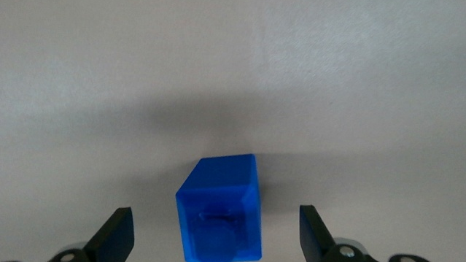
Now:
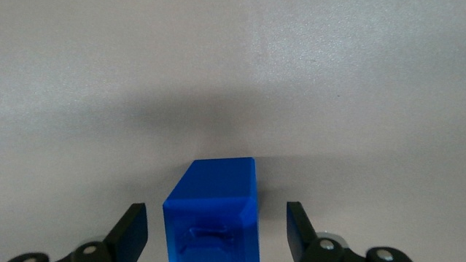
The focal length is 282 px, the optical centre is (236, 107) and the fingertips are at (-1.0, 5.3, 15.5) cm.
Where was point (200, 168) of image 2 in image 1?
[207, 164]
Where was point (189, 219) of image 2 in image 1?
[198, 205]
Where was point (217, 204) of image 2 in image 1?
[222, 193]
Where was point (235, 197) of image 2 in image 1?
[238, 186]
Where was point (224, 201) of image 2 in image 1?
[229, 191]
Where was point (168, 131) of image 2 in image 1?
[178, 132]
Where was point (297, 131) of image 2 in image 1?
[294, 132]
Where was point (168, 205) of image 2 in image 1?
[180, 194]
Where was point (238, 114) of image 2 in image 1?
[242, 118]
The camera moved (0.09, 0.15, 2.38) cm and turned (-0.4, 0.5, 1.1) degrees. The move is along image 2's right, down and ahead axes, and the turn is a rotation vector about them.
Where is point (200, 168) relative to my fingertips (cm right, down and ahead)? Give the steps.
In image 1: (207, 164)
Lens distortion: small
Without the rotation = (207, 164) rotated by (0.4, -0.5, -1.1) degrees = (206, 163)
Parallax in x = 206 - 200 = 6 px, too small to triangulate
Estimated depth ≈ 18.3 cm
Right of the camera = (x - centre x) · depth / focal length = (200 - 236) · 18.3 / 282 = -2.3 cm
Down from the camera = (y - centre y) · depth / focal length = (168 - 107) · 18.3 / 282 = 4.0 cm
Offset = (right, down, depth) - fingertips = (-2.3, 4.0, 18.3) - (-1.0, 5.3, 15.5) = (-1.3, -1.3, 2.8) cm
Between the fingers? no
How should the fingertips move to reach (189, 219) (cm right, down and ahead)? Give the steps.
In image 1: (198, 205)
Lens distortion: small
Without the rotation = (198, 205) rotated by (0.4, -0.5, -1.1) degrees = (197, 204)
Parallax in y = 204 - 219 = -15 px
Pixels from centre = 204 - 107 = 97 px
Depth = (focal length · move down - pixels from centre · move ahead) / parallax = (282 · 0.15 - 97 · 2.38) / (-15) = (42.3 - 230.86) / (-15) = -188.56 / (-15) = 12.6 cm
Right of the camera = (x - centre x) · depth / focal length = (189 - 236) · 12.6 / 282 = -2.1 cm
Down from the camera = (y - centre y) · depth / focal length = (219 - 107) · 12.6 / 282 = 5.0 cm
Offset = (right, down, depth) - fingertips = (-2.1, 5.0, 12.6) - (-1.0, 5.3, 15.5) = (-1.1, -0.3, -2.9) cm
Between the fingers? maybe
